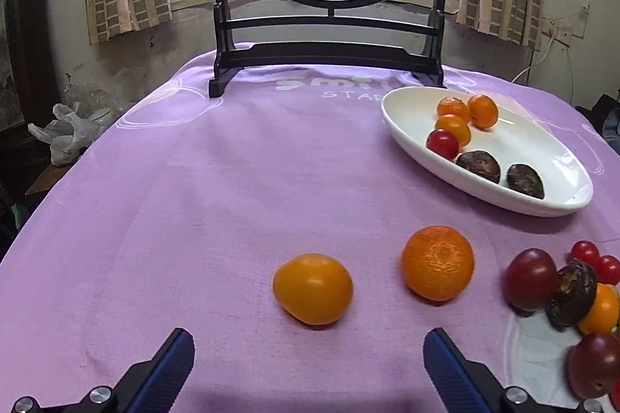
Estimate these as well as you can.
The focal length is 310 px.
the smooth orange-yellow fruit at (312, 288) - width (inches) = 1.5
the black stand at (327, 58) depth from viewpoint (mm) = 416
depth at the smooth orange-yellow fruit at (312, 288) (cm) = 14.3
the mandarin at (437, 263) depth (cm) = 15.5
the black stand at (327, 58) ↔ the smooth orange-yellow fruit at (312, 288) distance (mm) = 425
